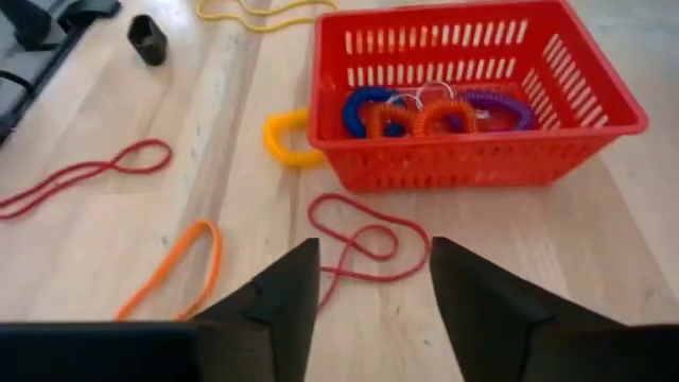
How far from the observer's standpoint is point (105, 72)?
0.300 m

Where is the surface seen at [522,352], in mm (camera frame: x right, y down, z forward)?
(32, 29, 61)

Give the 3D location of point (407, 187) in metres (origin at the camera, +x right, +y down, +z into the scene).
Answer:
(0.039, -0.003, 0.203)

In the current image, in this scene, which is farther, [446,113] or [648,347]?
[446,113]

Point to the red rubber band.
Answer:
(361, 244)

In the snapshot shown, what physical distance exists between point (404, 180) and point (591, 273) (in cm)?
10.5

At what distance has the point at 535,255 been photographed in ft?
0.592

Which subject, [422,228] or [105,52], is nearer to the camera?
[422,228]

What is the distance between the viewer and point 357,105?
0.234m

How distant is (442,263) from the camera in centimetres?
9.4

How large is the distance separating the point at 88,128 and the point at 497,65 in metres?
0.308

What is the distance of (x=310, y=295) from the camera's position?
0.086m

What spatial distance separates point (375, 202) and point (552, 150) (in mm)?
95

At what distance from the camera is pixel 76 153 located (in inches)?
9.79

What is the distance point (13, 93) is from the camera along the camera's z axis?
0.288m

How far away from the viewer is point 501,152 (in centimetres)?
16.6

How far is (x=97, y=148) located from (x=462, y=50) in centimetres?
27.0

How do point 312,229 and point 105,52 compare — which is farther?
point 105,52
